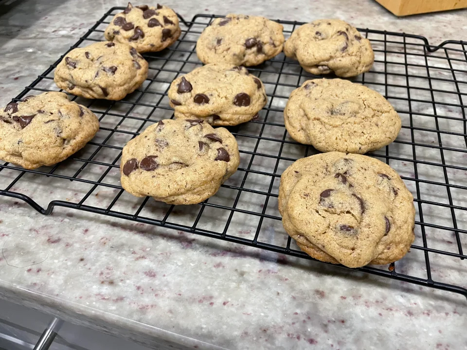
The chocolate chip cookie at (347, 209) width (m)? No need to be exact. Roughly 0.08 m
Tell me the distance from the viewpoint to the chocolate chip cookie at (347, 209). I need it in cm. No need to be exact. Roughly 32 cm
